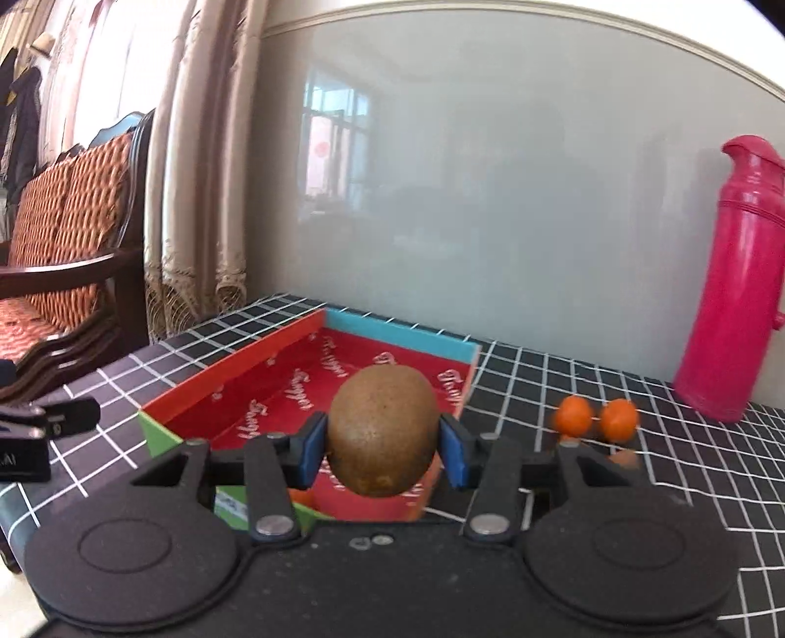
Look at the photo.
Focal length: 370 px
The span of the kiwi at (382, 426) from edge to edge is 38 millimeters.
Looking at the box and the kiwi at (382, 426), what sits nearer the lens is the kiwi.
